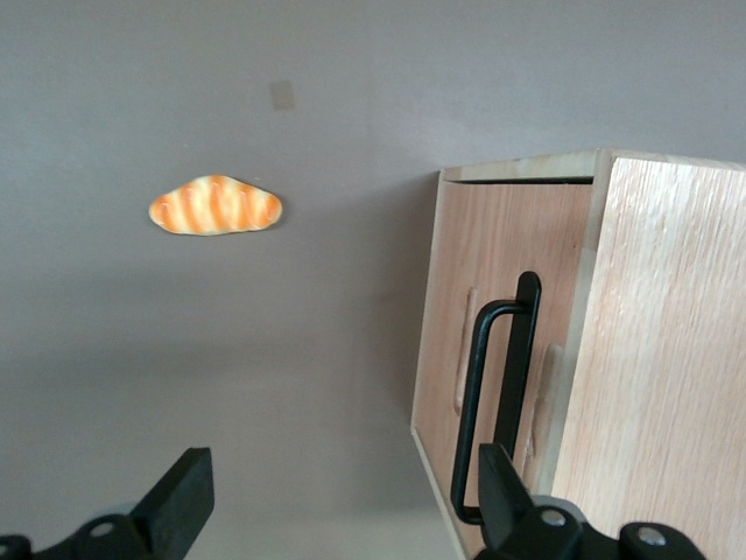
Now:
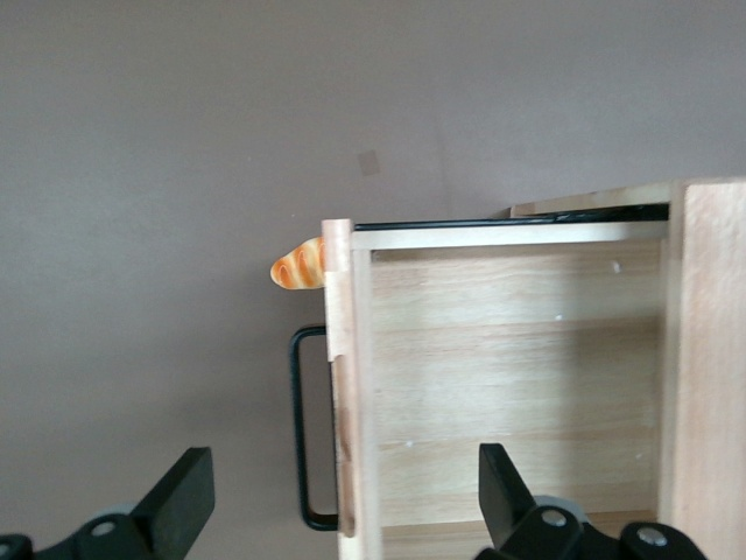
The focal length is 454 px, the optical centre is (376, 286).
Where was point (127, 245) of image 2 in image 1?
out of view
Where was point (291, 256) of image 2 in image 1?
[177, 193]
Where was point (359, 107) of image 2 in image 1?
[277, 25]
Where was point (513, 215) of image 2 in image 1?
[441, 179]
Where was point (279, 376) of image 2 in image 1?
[156, 331]
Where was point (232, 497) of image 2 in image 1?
[92, 462]
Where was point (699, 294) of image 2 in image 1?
[609, 295]
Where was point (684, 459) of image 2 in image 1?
[563, 483]
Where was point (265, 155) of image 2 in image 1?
[154, 66]
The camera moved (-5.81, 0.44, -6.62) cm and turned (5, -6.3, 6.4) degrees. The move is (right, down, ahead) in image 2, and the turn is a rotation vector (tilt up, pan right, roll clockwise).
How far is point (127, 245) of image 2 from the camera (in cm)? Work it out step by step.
In image 1: out of view, so can't triangulate
Estimated depth ≈ 58.3 cm
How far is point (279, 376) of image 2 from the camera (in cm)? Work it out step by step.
In image 1: (156, 331)
Lens distortion: small
Without the rotation = (156, 331) rotated by (-5, 6.3, -6.4) degrees = (220, 389)
Disparity in x = 220 - 279 = -59 px
Pixels from centre = 220 - 376 = -156 px
Depth = (focal length * move right - pixels from centre * move ahead) / disparity = (454 * (-5.81) - (-156) * (-6.62)) / (-59) = (-2637.74 - 1032.72) / (-59) = -3670.46 / (-59) = 62.2 cm
